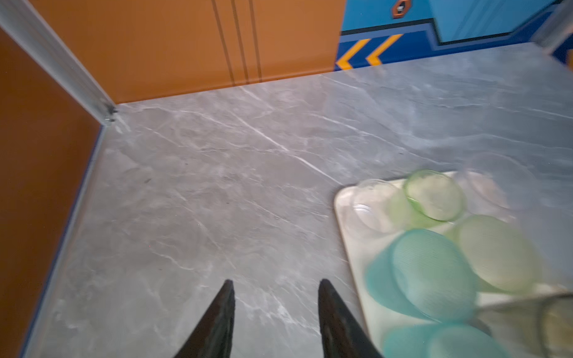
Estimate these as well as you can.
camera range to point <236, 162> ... 16.5 inches.
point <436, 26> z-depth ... 20.9 inches.
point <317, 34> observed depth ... 19.3 inches.
